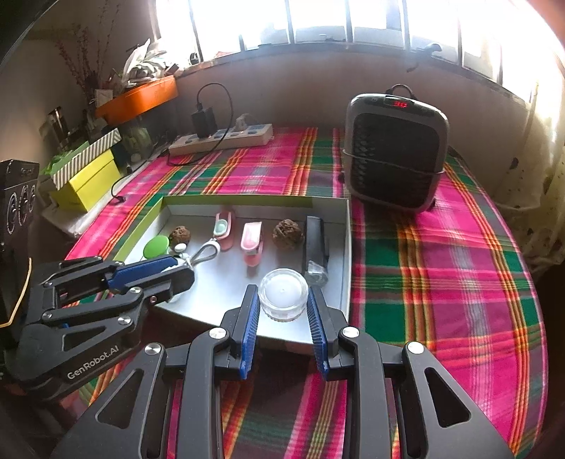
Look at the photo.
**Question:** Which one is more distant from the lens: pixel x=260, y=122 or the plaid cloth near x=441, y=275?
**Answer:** pixel x=260, y=122

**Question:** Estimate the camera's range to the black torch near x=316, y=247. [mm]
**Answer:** 184 millimetres

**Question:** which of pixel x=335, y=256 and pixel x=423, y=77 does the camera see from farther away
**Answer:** pixel x=423, y=77

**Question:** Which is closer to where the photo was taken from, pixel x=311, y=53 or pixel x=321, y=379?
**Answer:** pixel x=321, y=379

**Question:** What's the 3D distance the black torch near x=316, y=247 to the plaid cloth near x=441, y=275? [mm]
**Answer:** 135 millimetres

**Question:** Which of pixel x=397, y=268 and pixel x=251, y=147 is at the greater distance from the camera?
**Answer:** pixel x=251, y=147

